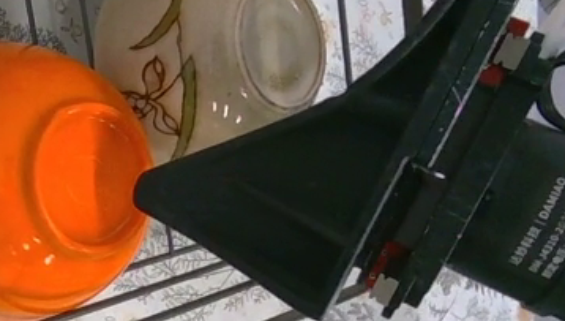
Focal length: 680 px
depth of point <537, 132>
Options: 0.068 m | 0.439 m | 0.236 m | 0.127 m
0.236 m

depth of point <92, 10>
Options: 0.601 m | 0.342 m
0.342 m

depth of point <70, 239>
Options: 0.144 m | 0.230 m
0.230 m

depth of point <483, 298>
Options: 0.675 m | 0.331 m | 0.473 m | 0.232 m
0.675 m

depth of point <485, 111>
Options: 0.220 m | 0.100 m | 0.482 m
0.220 m

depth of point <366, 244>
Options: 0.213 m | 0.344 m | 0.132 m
0.213 m

